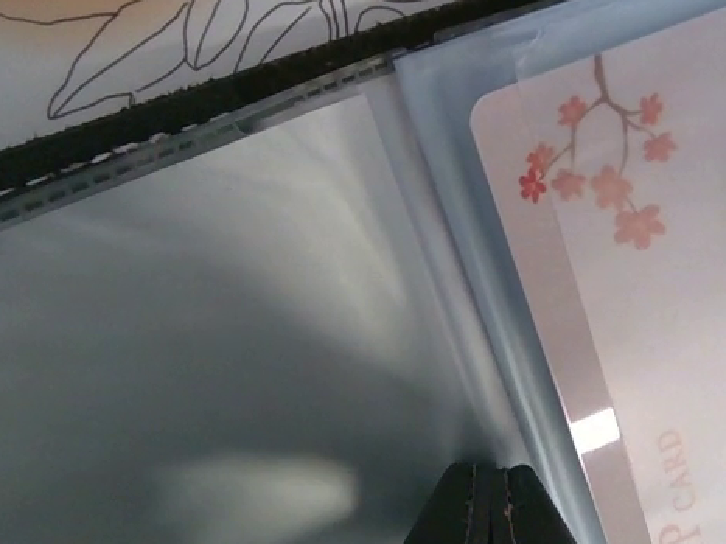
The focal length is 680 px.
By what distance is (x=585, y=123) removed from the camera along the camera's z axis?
2.92 inches

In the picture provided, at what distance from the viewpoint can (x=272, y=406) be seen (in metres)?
0.086

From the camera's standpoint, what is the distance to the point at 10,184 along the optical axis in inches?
3.11

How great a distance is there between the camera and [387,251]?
8.2 centimetres

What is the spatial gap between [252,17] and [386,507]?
6.3 cm

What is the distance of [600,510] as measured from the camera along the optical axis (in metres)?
0.090

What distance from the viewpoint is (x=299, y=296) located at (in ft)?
0.270

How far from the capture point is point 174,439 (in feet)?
0.283

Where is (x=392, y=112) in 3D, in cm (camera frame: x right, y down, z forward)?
(0.4, -1.8, 7.7)

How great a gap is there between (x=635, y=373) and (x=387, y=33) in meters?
0.052

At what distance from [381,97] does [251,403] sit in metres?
0.040

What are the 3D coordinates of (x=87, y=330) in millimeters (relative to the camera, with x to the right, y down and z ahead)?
(-30, 6, 81)

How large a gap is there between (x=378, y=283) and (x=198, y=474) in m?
0.033

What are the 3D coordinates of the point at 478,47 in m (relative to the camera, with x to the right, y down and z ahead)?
(0.013, -0.025, 0.073)

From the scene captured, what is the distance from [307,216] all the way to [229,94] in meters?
0.016

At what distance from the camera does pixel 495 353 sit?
85mm

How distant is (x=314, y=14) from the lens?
0.076 m

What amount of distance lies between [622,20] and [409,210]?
33 millimetres
